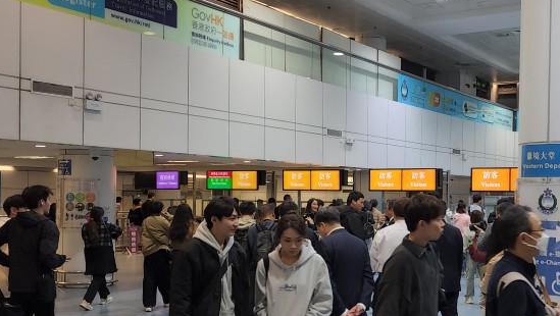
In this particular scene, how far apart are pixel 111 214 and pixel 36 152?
1.97 meters

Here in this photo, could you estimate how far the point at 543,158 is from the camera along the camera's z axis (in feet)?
22.1

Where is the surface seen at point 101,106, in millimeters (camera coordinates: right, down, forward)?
(-2858, -819, 11088)

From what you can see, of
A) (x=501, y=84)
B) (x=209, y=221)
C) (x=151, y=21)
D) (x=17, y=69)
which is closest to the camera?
(x=209, y=221)

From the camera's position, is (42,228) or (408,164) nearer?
(42,228)

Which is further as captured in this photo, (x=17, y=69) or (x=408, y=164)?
(x=408, y=164)

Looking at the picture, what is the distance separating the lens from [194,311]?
383cm

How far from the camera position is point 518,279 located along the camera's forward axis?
2.72 metres

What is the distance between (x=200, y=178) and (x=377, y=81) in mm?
6593

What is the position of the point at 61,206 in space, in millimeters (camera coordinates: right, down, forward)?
(-3958, 915, 12508)

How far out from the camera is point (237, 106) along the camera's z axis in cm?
1346

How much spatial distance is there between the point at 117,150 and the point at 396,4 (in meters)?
8.03

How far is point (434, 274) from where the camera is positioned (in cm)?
366

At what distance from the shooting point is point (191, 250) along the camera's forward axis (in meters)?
3.86

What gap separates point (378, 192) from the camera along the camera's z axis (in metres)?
17.6

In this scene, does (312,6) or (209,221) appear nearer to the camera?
(209,221)

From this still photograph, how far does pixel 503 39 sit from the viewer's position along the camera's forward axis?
19081 millimetres

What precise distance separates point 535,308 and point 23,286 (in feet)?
15.4

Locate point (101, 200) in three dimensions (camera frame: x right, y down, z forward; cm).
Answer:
(-321, 79, 1232)

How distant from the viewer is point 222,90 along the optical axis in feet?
43.1

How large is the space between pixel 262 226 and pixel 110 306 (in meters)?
3.92

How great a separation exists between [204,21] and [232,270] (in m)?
9.59

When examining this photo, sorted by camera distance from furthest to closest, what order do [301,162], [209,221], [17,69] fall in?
[301,162], [17,69], [209,221]
